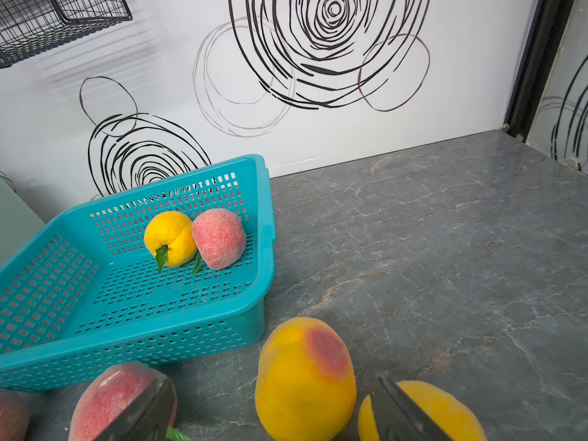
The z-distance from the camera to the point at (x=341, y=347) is 7 in.
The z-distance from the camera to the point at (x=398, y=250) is 13 in.
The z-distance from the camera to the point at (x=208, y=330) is 8 in.
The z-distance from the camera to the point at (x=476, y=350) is 9 in.
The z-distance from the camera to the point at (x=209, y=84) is 19 in.
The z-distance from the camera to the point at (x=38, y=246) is 13 in.
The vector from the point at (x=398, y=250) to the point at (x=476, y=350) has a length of 5 in.
